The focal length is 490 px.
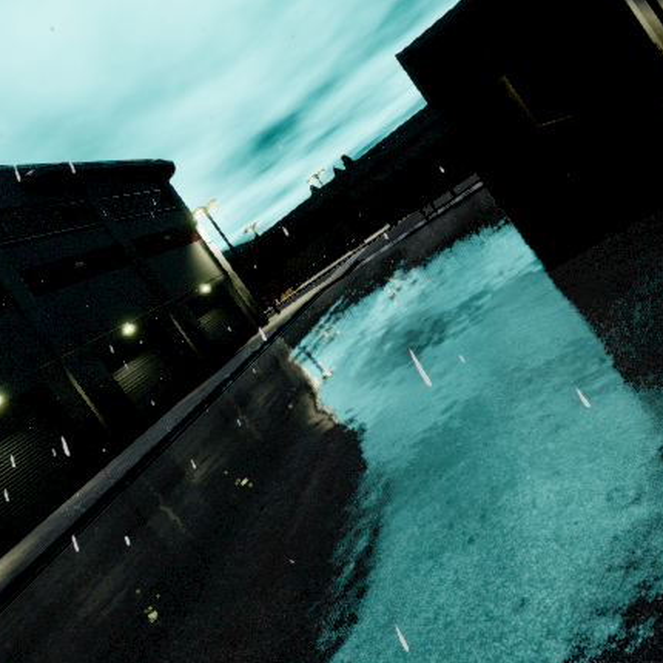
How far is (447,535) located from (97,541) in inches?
381

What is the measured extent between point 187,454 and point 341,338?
5.15 m

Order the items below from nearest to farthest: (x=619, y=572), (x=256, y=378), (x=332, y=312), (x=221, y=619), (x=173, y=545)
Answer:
(x=619, y=572) < (x=221, y=619) < (x=173, y=545) < (x=256, y=378) < (x=332, y=312)

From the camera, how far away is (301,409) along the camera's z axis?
32.4 ft

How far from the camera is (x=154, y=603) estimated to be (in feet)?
20.4

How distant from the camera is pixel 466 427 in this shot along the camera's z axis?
5134 millimetres

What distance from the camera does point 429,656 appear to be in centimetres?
311

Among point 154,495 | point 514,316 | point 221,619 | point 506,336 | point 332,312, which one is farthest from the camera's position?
point 332,312

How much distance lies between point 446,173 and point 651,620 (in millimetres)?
27062

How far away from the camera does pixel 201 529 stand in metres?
7.47

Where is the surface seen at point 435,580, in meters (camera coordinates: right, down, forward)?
(0.69, 1.67, 3.59)

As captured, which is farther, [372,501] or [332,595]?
[372,501]

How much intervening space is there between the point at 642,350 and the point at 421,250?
52.0ft

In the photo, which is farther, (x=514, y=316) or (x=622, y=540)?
(x=514, y=316)

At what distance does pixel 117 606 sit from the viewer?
22.6 feet

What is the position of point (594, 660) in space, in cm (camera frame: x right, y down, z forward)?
(120, 150, 251)

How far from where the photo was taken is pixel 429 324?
9.38m

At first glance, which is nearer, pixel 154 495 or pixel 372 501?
pixel 372 501

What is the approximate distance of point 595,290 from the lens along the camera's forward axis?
6.02 metres

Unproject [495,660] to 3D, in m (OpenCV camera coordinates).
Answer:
(0.85, 1.70, 2.82)

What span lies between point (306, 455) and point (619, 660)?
523 cm

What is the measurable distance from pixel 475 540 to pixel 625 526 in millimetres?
1001

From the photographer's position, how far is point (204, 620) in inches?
201
